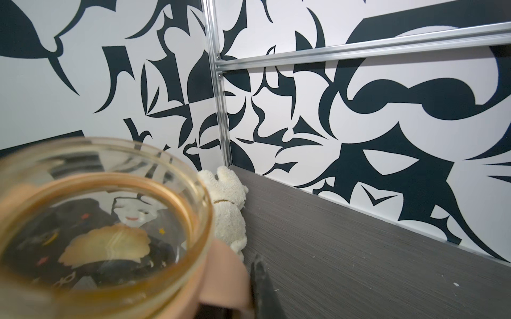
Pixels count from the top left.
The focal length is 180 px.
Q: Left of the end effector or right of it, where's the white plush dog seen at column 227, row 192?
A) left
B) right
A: A
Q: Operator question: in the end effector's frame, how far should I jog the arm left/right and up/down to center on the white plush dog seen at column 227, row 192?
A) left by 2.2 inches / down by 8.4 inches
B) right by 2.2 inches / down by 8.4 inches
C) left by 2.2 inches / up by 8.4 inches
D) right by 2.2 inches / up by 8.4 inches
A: A
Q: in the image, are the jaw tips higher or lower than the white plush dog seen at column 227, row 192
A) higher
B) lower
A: B
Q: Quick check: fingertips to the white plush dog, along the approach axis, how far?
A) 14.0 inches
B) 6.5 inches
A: A
